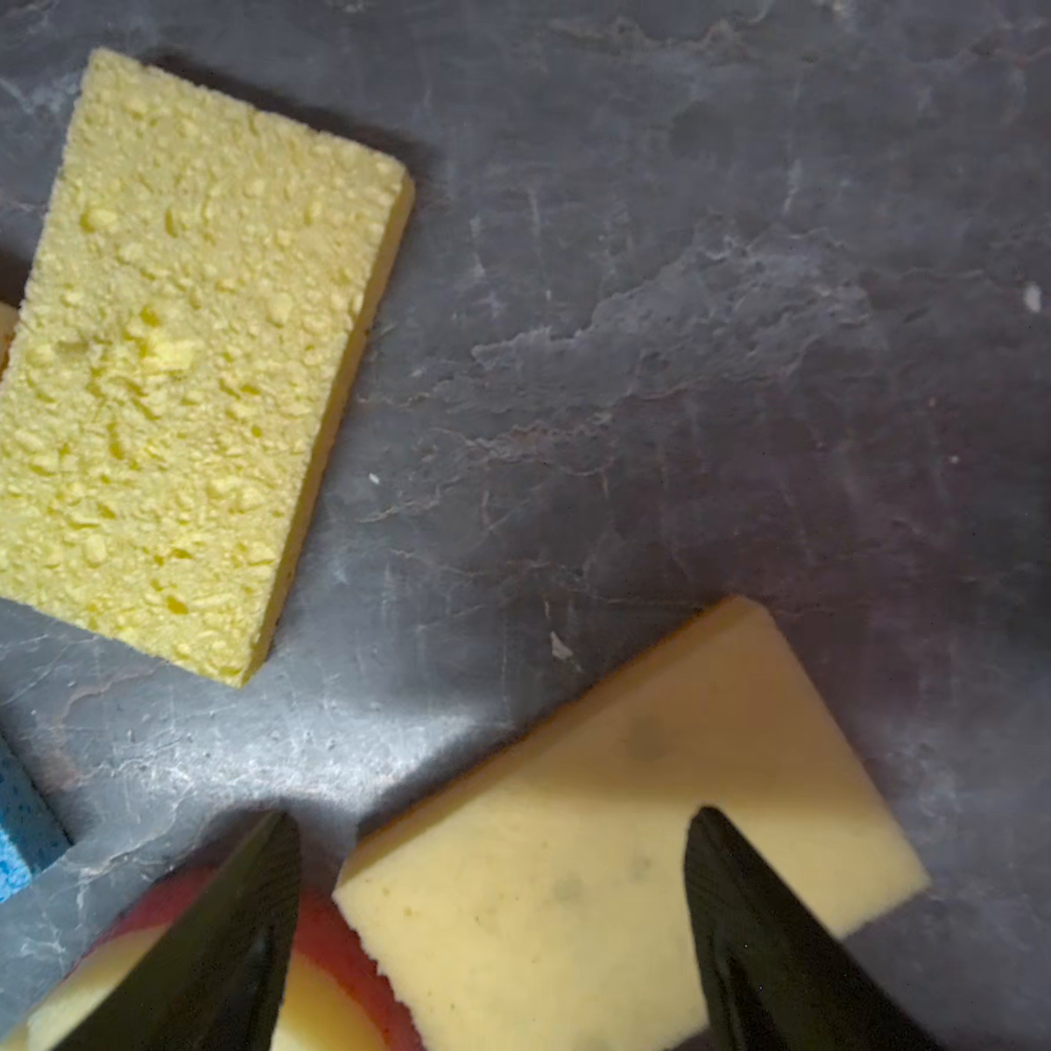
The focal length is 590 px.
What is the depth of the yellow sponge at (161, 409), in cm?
13.0
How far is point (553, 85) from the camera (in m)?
0.144
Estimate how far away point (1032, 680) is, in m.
0.145
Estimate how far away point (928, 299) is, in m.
0.143
